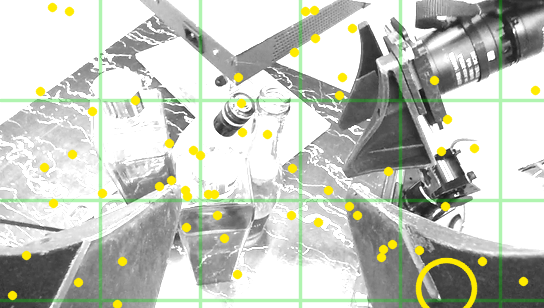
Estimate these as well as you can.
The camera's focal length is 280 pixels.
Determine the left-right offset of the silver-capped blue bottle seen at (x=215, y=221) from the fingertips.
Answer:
left 1.5 inches
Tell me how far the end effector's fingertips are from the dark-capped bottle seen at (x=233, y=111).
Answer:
5.5 inches
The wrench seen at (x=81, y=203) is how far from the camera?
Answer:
17.7 inches
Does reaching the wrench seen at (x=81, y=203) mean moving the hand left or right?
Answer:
left
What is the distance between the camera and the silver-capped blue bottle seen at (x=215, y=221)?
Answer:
8.4 inches
